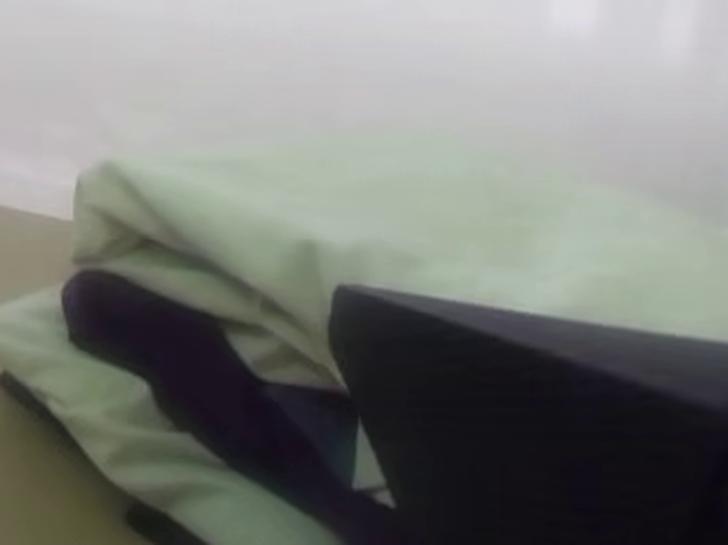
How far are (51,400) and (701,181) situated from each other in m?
0.656

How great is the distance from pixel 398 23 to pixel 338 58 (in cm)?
5.8

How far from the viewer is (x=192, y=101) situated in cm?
62.6

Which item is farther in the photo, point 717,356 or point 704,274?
point 704,274

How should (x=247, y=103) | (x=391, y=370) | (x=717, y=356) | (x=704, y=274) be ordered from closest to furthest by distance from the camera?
(x=717, y=356)
(x=391, y=370)
(x=704, y=274)
(x=247, y=103)

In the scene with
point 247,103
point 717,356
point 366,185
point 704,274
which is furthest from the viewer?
point 247,103

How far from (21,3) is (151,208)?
41.1 cm

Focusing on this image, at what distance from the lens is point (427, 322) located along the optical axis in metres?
0.089

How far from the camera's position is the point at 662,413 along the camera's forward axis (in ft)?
0.193

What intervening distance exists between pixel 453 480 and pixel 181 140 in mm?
588

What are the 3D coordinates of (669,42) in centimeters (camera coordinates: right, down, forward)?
(30.0, -19.1, 68.0)

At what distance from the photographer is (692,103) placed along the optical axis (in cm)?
70.5

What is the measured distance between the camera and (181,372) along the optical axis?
0.289 metres

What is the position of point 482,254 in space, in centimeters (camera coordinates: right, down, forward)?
(4.3, -0.5, 28.5)

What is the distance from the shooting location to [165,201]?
27.5cm

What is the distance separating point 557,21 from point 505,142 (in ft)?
0.376

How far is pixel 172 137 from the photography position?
0.634m

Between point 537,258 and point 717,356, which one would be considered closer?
point 717,356

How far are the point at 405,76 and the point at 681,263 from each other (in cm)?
41.9

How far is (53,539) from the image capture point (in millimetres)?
258

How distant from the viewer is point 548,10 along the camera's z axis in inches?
25.58

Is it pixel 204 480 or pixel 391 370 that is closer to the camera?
pixel 391 370

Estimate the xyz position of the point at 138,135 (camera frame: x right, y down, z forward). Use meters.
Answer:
(-0.188, -0.114, 0.629)
